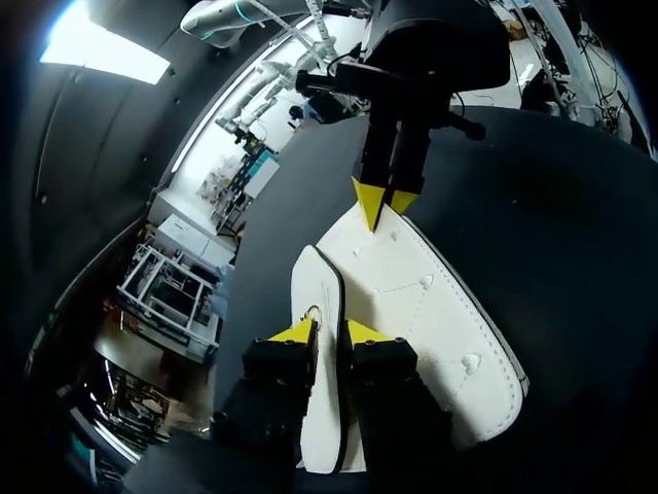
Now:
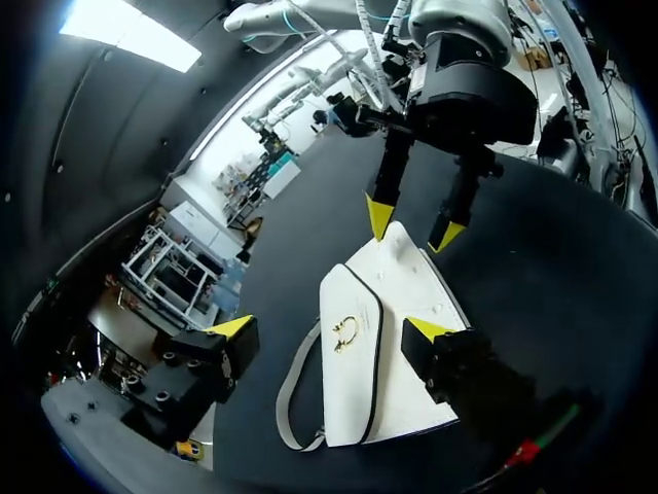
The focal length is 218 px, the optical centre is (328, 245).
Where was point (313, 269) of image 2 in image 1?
[293, 259]
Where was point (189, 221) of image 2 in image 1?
[178, 234]
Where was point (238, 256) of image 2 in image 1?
[230, 262]
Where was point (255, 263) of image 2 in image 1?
[241, 264]
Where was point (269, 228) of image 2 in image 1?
[253, 227]
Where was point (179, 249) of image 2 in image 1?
[171, 263]
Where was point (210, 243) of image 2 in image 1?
[201, 253]
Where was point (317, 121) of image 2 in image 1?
[293, 117]
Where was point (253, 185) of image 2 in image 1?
[237, 189]
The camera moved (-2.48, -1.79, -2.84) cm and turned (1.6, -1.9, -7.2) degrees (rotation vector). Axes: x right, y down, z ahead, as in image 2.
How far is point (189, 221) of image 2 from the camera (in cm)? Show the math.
In image 1: (178, 234)
Lens distortion: too large to triangulate
Estimated depth ≈ 419.7 cm
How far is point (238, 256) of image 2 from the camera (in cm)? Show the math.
In image 1: (230, 262)
Lens distortion: too large to triangulate
Estimated depth ≈ 402.5 cm
